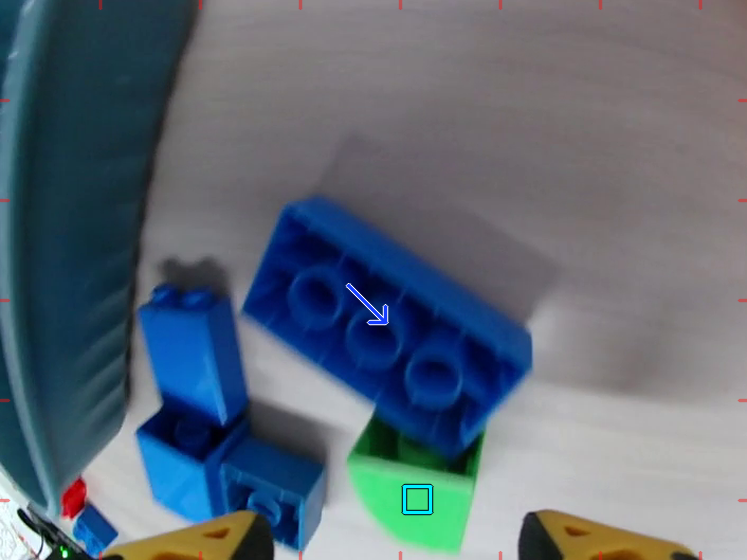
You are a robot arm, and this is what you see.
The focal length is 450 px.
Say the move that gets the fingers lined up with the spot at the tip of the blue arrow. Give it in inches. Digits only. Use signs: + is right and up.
-0.2, 1.5
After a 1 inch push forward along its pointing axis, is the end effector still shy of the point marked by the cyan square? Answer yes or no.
no
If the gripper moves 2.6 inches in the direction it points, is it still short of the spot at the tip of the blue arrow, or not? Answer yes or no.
no
